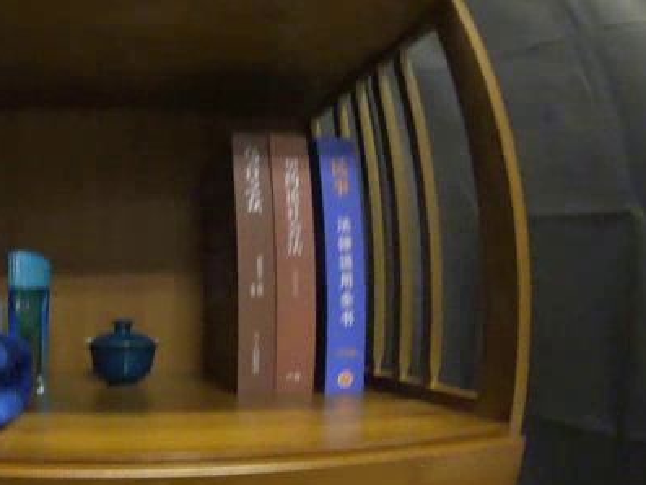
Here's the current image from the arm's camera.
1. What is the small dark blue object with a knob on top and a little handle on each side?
A small lidded pot
2. nearer the camera? the point at (x=288, y=477) or the point at (x=176, y=209)
Answer in a sentence.
I'd say the point at (x=288, y=477).
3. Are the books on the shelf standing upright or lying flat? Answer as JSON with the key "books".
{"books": "upright"}
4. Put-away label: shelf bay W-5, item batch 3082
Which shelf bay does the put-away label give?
Shelf bay W-5
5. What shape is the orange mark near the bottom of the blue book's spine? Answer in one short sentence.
The orange mark is round.
6. Is the point at (x=518, y=100) farther from the camera than the point at (x=91, y=261), or is it the other way around? Answer in a sentence.
I'd go with the point at (x=518, y=100).
7. Which one is more distant from the lens: the wooden countertop at (x=194, y=422) or the dark blue lidded cup at (x=122, y=350)? Tell me briefly.
The dark blue lidded cup.
